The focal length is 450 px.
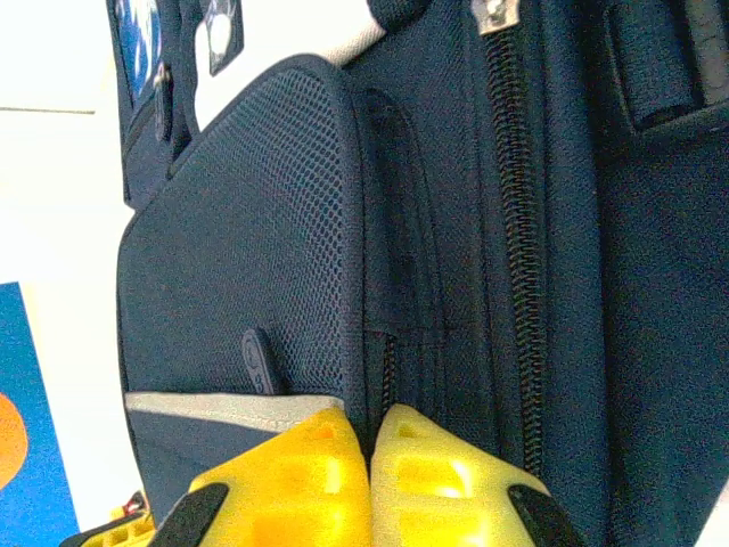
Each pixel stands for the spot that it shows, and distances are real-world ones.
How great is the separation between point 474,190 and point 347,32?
0.205ft

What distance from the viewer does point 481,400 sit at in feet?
0.353

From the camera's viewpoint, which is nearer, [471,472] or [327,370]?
[471,472]

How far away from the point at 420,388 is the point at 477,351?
0.65 inches

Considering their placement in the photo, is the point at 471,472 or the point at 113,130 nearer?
the point at 471,472

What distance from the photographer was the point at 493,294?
0.345ft

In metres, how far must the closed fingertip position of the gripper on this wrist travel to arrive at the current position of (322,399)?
0.018

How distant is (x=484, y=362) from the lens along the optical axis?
0.351 ft

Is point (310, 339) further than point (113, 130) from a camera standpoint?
No

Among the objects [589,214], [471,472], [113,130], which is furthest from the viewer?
[113,130]

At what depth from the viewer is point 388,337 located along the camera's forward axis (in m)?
0.102

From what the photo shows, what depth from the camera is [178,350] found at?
7.28 inches

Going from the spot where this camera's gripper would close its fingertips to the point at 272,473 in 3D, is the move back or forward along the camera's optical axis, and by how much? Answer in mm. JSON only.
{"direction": "back", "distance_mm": 26}

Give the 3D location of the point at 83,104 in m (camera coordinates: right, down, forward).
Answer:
(-0.421, -0.256, 0.670)

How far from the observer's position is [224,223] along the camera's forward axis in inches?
5.95

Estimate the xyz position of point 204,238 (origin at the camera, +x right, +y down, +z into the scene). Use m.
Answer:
(-0.058, -0.013, 0.163)

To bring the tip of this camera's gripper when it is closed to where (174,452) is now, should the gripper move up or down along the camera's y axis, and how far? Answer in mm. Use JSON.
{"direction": "down", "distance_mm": 42}

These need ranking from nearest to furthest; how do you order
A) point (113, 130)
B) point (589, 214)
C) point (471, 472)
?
point (471, 472)
point (589, 214)
point (113, 130)

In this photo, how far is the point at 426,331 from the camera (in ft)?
0.370

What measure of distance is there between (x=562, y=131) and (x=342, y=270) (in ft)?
0.193

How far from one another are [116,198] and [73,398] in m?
0.289

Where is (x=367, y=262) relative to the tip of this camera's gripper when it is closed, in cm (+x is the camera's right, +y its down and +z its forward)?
(0.0, -3.6, 0.9)

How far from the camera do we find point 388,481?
65mm

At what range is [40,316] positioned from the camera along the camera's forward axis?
61.2 centimetres

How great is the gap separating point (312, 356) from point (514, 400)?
0.163ft

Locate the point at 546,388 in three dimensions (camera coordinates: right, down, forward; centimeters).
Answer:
(4.3, 2.7, 10.5)

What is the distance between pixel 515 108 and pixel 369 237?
0.144 ft
